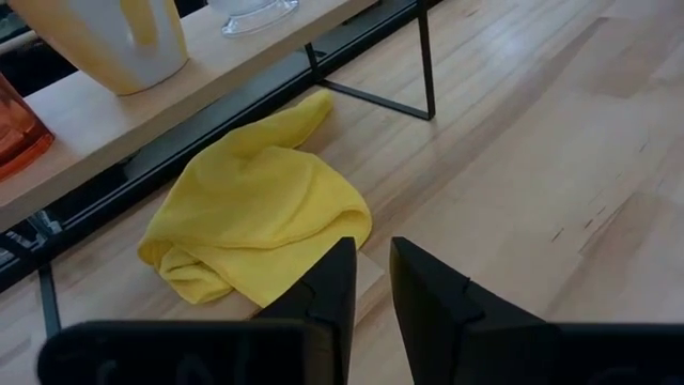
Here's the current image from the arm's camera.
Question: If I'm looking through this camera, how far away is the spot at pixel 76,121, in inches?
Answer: 8.7 inches

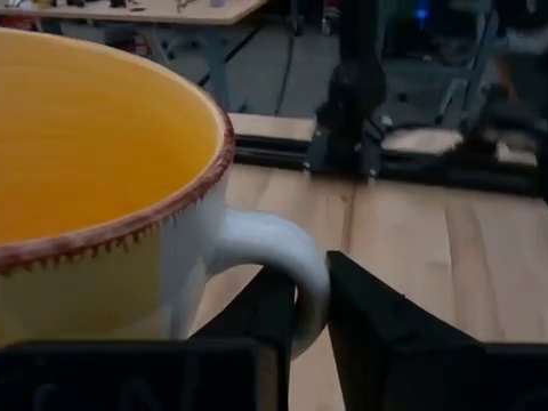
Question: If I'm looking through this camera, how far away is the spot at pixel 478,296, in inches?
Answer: 16.6 inches

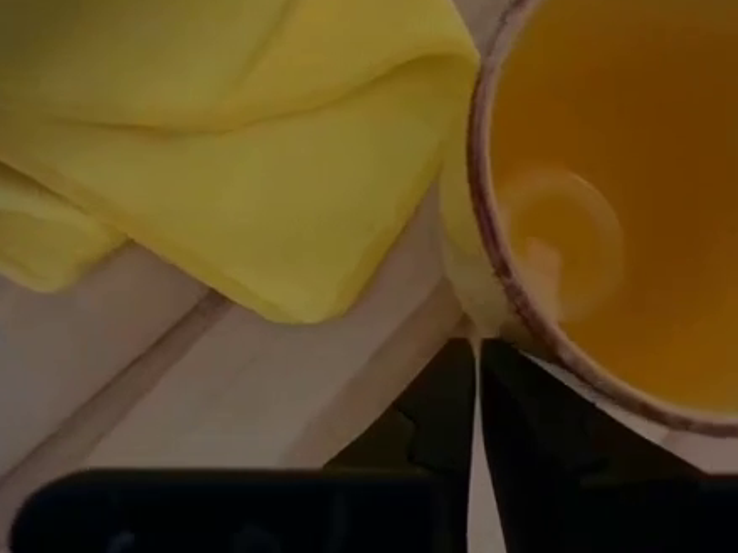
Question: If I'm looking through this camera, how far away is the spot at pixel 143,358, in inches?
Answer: 6.9 inches

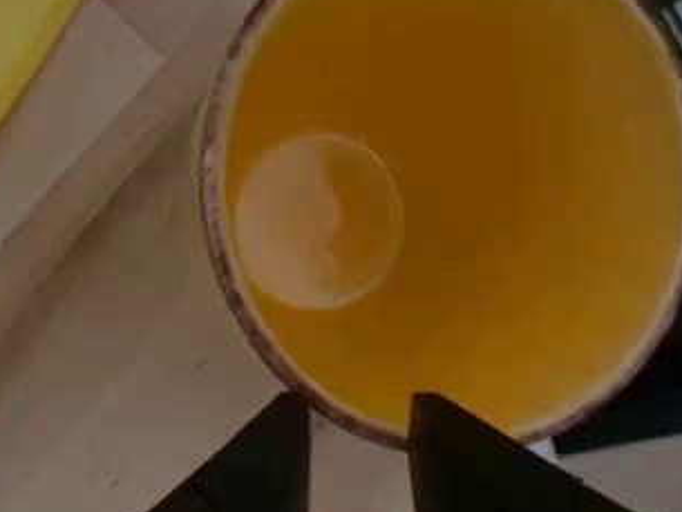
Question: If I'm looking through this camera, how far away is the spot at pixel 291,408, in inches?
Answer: 3.8 inches

